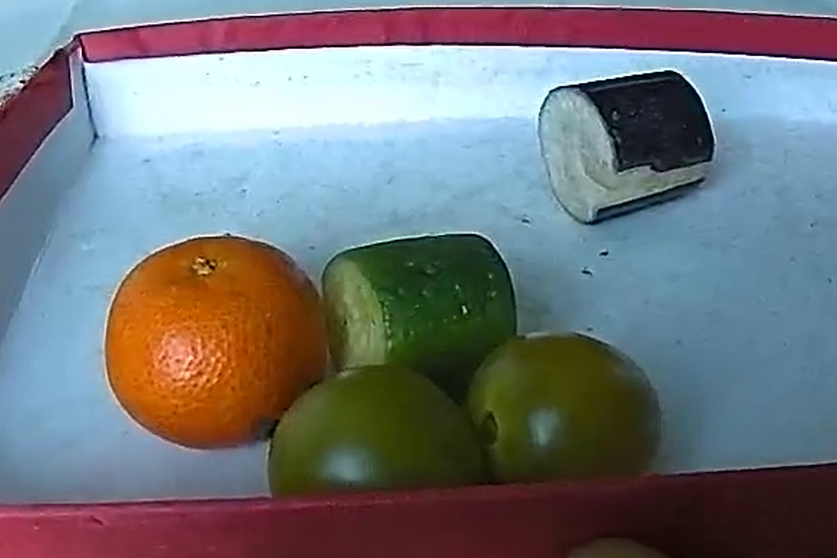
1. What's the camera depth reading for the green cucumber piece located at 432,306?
Around 20.1cm.
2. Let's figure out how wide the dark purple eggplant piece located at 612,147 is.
4.5cm, roughly.
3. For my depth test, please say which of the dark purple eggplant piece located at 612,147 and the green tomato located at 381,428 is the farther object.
The dark purple eggplant piece.
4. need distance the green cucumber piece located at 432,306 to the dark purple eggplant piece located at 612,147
The distance is about 8.0cm.
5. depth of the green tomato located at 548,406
Roughly 17.9cm from the viewpoint.
